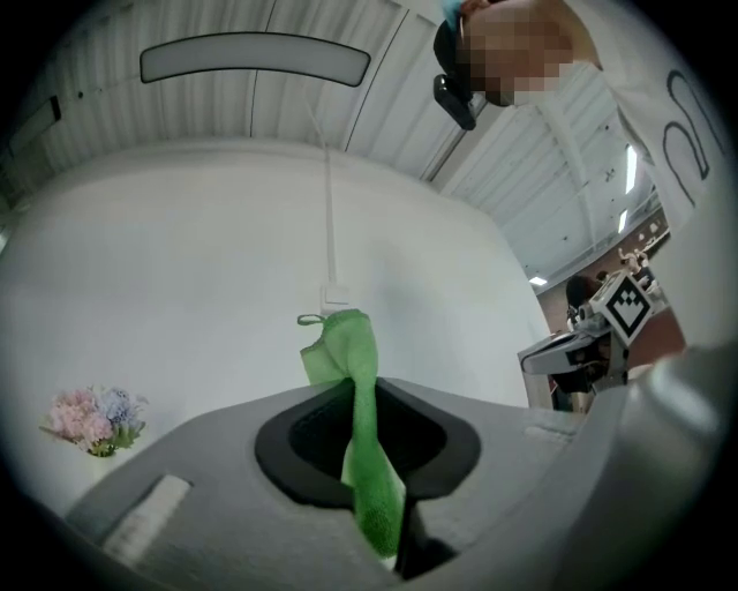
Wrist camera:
<question>Camera distance of point x=467, y=335?</question>
<answer>Roughly 0.681 m from the viewpoint.</answer>
<question>Please report how much more distance separates the camera from point x=306, y=193 than from the cloth near x=353, y=358.</question>
<answer>It's 0.614 m deeper.</answer>
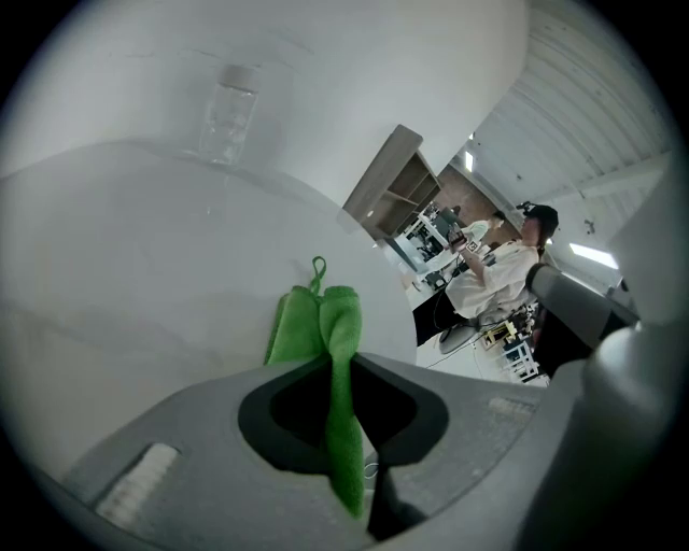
<question>Camera distance of the green cloth near x=324, y=335?</question>
<answer>Roughly 0.106 m from the viewpoint.</answer>
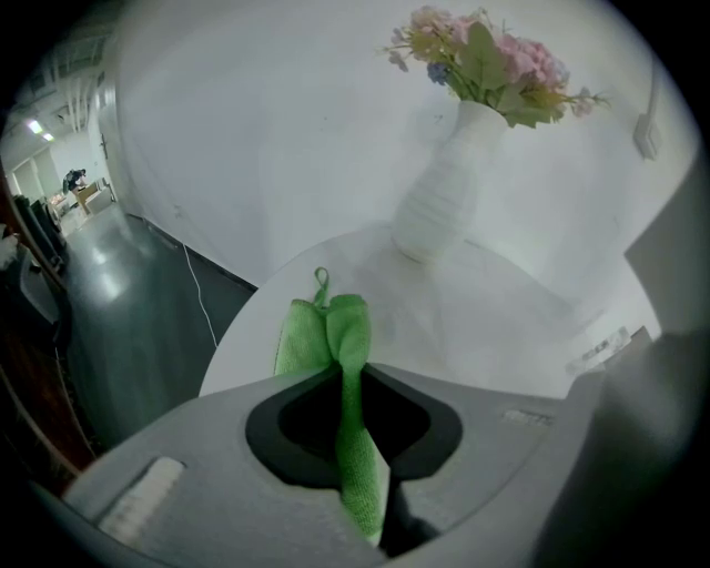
<question>Camera distance of the green cloth near x=334, y=334?</question>
<answer>Roughly 0.106 m from the viewpoint.</answer>
